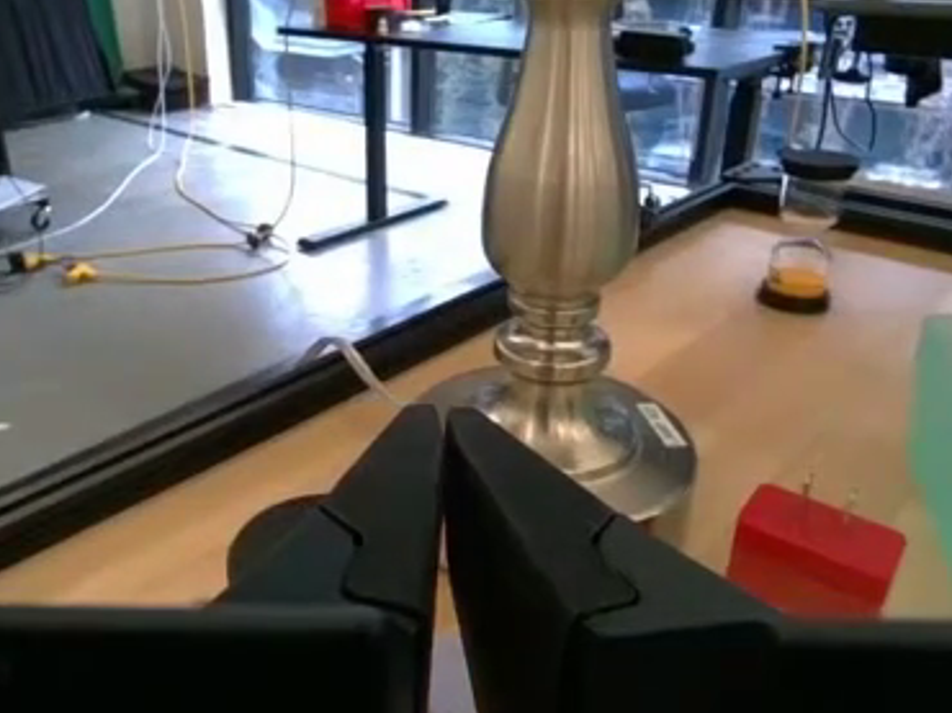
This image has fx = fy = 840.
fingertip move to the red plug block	Right 5.3 inches; down 4.4 inches; forward 4.8 inches
